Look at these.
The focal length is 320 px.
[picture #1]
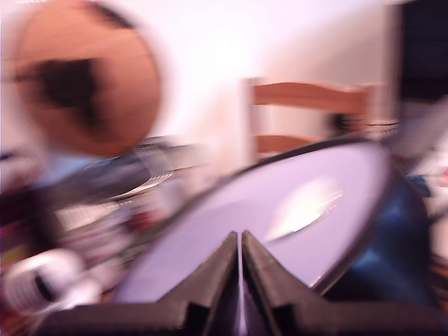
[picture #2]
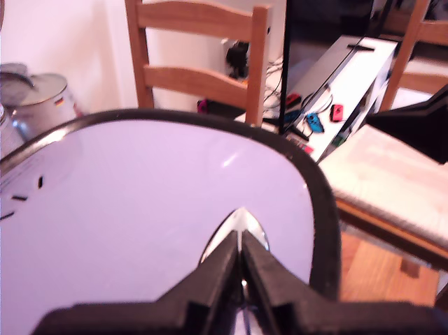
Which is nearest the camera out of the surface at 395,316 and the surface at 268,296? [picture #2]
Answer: Going with the surface at 395,316.
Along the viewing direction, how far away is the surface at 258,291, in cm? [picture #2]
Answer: Depth: 9 centimetres.
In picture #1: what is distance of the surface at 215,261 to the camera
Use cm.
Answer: Depth: 10 centimetres.
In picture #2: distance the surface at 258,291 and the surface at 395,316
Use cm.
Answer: Just about 4 centimetres.
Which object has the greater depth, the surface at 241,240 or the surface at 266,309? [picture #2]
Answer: The surface at 241,240, it's more distant.
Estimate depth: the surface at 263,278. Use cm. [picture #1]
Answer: Somewhere near 9 centimetres.
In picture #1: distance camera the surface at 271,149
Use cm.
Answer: It's 77 centimetres away.
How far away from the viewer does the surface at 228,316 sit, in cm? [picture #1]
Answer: Depth: 10 centimetres.
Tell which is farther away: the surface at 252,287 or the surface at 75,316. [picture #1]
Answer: It would be the surface at 252,287.
